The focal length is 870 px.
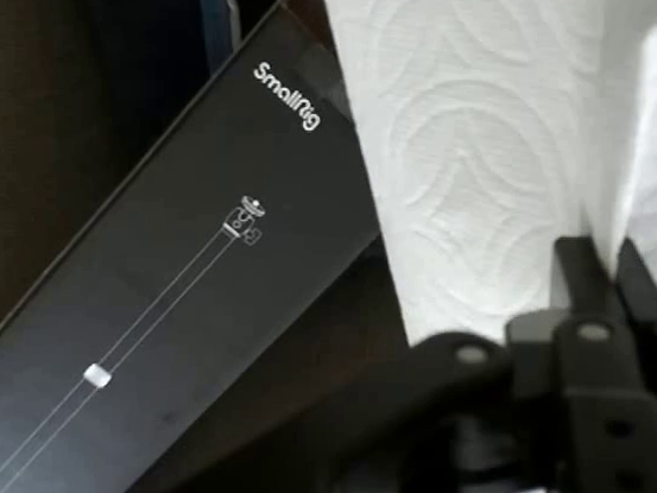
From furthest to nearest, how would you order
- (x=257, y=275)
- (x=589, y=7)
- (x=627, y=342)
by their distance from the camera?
1. (x=257, y=275)
2. (x=589, y=7)
3. (x=627, y=342)

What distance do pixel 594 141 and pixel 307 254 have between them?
192mm

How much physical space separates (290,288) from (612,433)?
0.875 feet

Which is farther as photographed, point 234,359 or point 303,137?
point 234,359

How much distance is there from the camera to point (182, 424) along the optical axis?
39.7 cm

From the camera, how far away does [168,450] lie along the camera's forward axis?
1.333 feet

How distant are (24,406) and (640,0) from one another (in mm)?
336

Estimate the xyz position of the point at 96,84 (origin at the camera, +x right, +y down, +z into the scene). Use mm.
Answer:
(-131, -93, 515)

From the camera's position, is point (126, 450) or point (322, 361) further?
point (322, 361)

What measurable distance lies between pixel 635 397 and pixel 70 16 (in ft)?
1.544

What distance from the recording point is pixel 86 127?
511 millimetres

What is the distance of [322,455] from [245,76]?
9.40 inches

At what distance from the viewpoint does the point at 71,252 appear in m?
0.369

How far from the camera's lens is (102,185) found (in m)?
0.519

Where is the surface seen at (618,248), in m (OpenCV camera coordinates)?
(0.052, 0.000, 0.152)

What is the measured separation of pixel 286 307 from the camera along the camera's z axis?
361 millimetres

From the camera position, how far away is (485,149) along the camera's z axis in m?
0.179

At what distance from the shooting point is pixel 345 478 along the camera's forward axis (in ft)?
0.318

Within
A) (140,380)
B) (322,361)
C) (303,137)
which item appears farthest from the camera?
(322,361)

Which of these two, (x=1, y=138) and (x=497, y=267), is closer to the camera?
(x=497, y=267)

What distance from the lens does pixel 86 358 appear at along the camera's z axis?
390 millimetres

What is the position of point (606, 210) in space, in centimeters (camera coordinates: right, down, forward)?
(5.3, -0.7, 16.2)

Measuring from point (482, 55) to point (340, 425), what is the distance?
0.095 m
